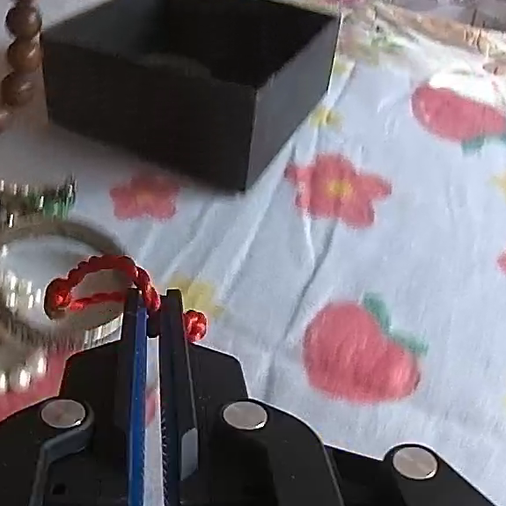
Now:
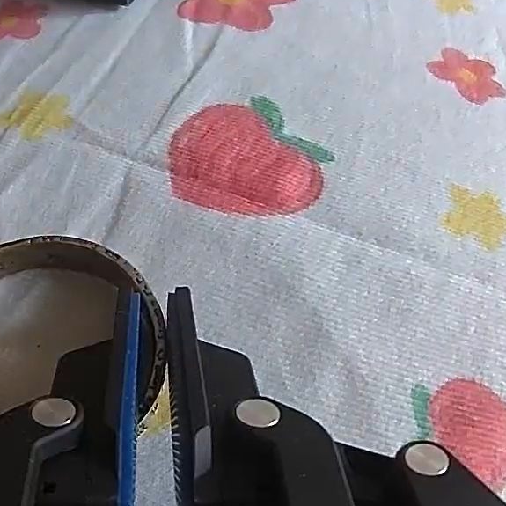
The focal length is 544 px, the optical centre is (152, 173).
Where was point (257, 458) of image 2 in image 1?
on the gripper
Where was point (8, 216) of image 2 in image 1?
hidden
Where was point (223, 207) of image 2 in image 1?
[348, 395]
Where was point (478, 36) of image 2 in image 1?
out of view
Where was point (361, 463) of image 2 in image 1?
on the gripper
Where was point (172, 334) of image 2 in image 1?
on the gripper
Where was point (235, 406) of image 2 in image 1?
on the gripper
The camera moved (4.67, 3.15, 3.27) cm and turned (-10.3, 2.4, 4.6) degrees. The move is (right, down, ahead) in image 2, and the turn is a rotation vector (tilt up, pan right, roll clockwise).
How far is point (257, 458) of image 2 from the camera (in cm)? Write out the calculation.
Same point in image 1: it moves with the camera, so can't triangulate
Depth by eye: about 7.1 cm
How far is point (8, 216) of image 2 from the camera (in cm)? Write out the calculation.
Same point in image 1: hidden, so can't triangulate
Depth by eye: about 15.3 cm
